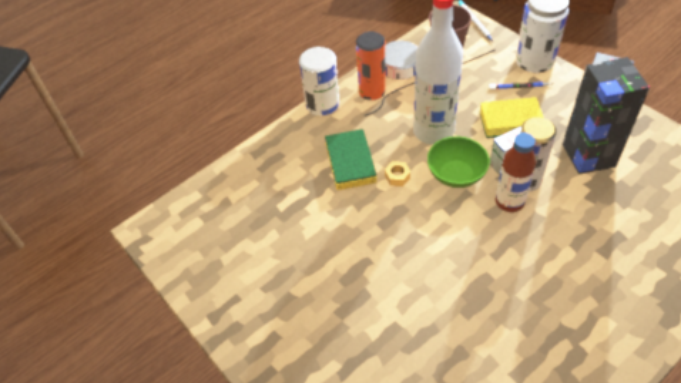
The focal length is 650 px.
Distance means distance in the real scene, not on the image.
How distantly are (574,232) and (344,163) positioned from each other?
395 millimetres

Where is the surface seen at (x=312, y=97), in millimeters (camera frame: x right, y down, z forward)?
(-52, -176, 1213)

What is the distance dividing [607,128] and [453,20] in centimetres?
41.0

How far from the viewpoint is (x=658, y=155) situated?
1147mm

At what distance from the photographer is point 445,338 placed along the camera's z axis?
97.1 centimetres

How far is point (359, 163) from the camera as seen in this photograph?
1.145m

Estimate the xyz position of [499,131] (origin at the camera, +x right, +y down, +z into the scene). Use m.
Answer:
(0.284, -0.108, 1.180)

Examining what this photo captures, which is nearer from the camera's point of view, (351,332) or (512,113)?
(351,332)

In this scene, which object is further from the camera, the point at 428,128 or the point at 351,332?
the point at 428,128

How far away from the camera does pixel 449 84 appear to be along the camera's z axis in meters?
1.077

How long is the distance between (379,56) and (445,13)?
0.214 metres

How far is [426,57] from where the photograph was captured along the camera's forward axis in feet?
3.429

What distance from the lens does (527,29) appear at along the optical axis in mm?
1215

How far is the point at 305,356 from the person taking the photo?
0.965 m

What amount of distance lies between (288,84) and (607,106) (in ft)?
5.018

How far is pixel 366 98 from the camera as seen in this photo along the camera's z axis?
1264 mm
